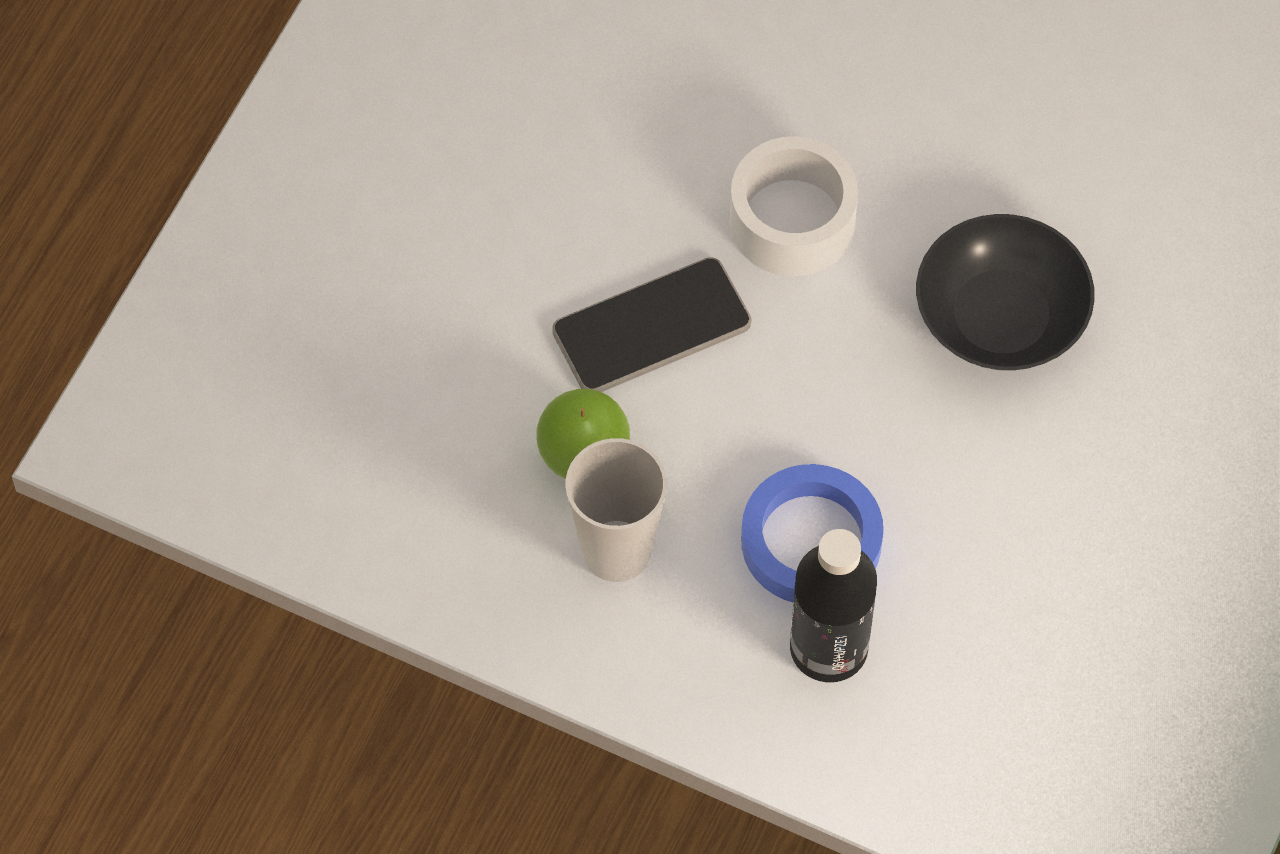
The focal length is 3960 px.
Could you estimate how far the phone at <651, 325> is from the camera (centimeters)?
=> 307 cm
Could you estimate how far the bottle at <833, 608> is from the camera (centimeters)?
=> 284 cm
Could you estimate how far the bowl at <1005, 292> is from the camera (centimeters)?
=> 309 cm
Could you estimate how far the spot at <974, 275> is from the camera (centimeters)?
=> 310 cm
